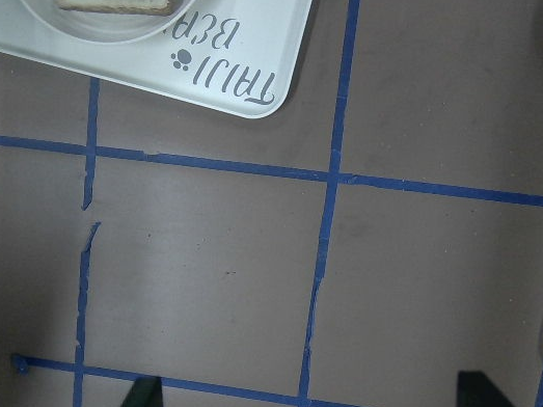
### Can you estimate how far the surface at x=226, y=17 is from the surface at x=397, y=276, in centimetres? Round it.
Best guess: 30 centimetres.

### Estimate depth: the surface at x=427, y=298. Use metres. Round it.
Roughly 0.48 metres.

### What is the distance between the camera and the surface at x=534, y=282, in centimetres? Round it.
47 centimetres or so.

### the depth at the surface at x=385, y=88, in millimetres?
455 millimetres, roughly.

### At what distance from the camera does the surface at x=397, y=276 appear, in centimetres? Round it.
It's 48 centimetres away.

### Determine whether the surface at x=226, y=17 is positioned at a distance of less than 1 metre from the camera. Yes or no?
Yes

